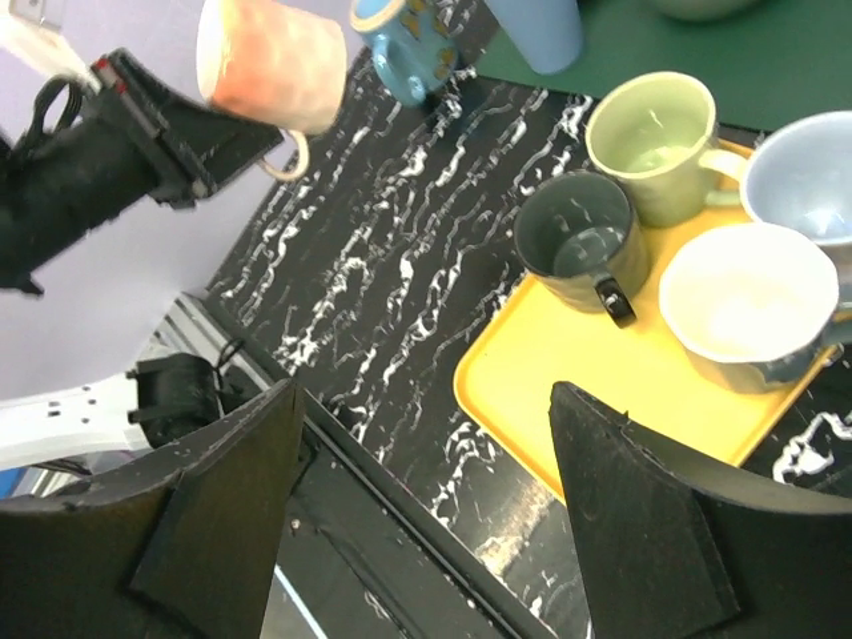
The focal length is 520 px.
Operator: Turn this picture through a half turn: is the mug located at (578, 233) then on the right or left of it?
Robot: Left.
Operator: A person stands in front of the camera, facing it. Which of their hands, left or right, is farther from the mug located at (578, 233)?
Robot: Right.
